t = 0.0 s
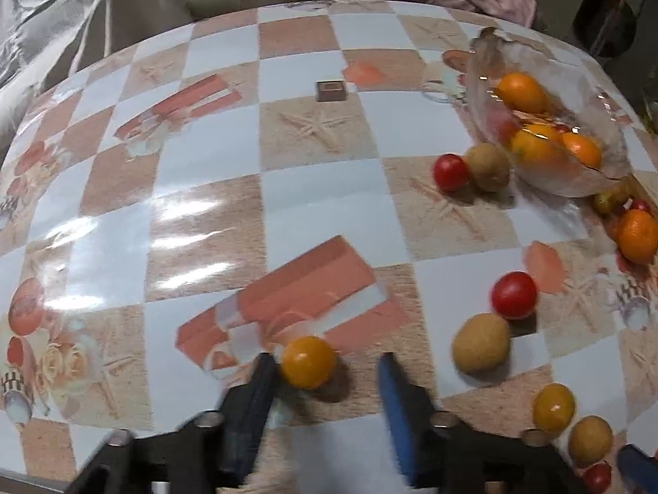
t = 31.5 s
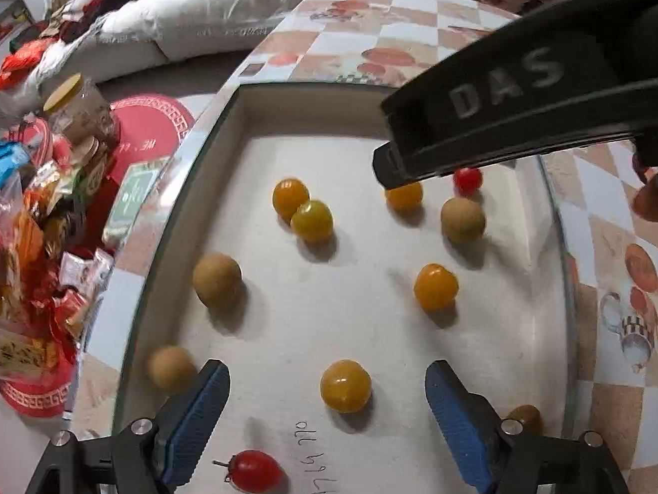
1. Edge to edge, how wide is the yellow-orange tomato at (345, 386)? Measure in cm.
about 2.2 centimetres
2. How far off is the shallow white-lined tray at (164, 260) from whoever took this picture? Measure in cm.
about 14.4 centimetres
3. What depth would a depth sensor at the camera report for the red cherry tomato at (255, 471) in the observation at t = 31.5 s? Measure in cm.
about 11.1 centimetres
